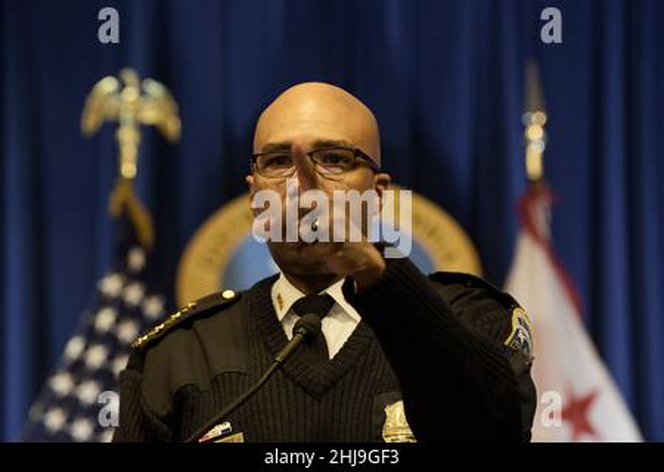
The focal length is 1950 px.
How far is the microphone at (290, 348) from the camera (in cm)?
249.4
